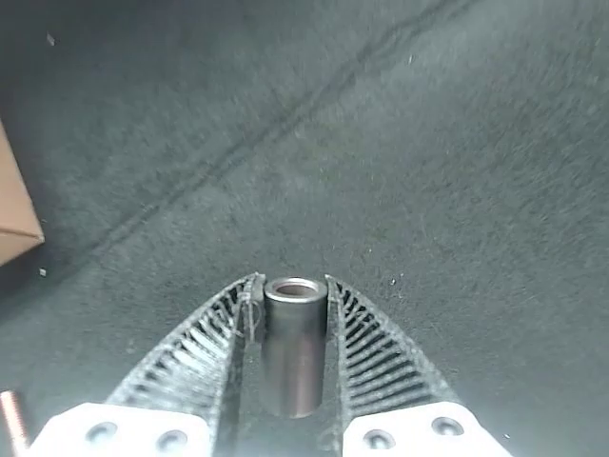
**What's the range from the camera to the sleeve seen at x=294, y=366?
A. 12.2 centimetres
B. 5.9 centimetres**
A

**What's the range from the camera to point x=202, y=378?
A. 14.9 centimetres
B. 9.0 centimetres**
B

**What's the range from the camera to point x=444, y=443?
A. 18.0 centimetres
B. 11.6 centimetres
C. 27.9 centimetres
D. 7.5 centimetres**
D

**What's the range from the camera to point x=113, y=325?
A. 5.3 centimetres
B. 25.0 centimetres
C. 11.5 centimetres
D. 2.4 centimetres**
B

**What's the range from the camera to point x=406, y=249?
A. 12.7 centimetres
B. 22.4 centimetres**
B

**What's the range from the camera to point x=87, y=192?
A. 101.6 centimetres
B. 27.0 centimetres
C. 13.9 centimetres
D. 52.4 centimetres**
B

